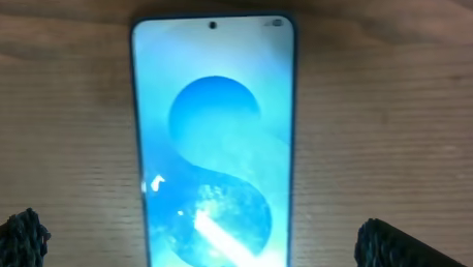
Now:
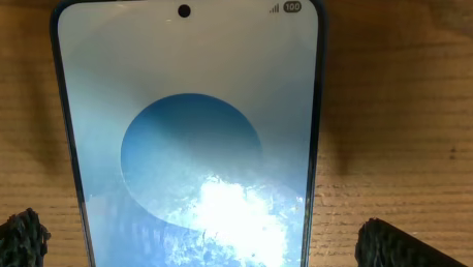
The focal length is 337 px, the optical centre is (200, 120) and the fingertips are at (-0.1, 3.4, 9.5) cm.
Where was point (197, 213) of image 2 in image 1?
[218, 158]
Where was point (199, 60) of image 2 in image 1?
[221, 55]
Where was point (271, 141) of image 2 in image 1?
[265, 108]
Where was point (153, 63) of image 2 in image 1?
[193, 57]
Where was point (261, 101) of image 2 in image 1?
[259, 81]
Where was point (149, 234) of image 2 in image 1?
[185, 176]
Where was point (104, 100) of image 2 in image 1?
[161, 82]
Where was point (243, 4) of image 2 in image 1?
[248, 21]
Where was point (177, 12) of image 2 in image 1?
[208, 26]
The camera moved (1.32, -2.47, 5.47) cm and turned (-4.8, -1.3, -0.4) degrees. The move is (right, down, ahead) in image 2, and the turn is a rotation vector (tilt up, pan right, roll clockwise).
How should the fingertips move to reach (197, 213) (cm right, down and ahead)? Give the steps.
Same point in image 1: (218, 158)
Lens distortion: small
Without the rotation = (218, 158) rotated by (4.8, 1.3, 0.4) degrees = (225, 130)
Parallax in y = 130 - 213 = -83 px
Pixels from centre = 130 - 120 = 10 px
Depth = (focal length × move down - pixels from centre × move ahead) / parallax = (337 × (-2.47) - 10 × 5.47) / (-83) = (-832.39 - 54.7) / (-83) = -887.09 / (-83) = 10.7 cm
Right of the camera = (x - centre x) × depth / focal length = (197 - 200) × 10.7 / 337 = -0.1 cm
Down from the camera = (y - centre y) × depth / focal length = (213 - 120) × 10.7 / 337 = 3.0 cm
From the fingertips = (right, down, depth) - fingertips = (-0.1, 3.0, 10.7) - (-0.1, 3.4, 9.5) = (0.0, -0.4, 1.2) cm
Would closing now pinch that exact spot? maybe
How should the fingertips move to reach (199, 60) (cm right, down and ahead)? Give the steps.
Same point in image 1: (221, 55)
Lens distortion: small
Without the rotation = (221, 55) rotated by (4.8, 1.3, 0.4) degrees = (230, 25)
Parallax in y = 25 - 60 = -35 px
Pixels from centre = 25 - 120 = -95 px
Depth = (focal length × move down - pixels from centre × move ahead) / parallax = (337 × (-2.47) - (-95) × 5.47) / (-35) = (-832.39 - (-519.65)) / (-35) = -312.74 / (-35) = 8.9 cm
Right of the camera = (x - centre x) × depth / focal length = (199 - 200) × 8.9 / 337 = 0.0 cm
Down from the camera = (y - centre y) × depth / focal length = (60 - 120) × 8.9 / 337 = -1.6 cm
From the fingertips = (right, down, depth) - fingertips = (0.0, -1.6, 8.9) - (-0.1, 3.4, 9.5) = (0.1, -5.0, -0.6) cm
Would closing now pinch that exact spot? no
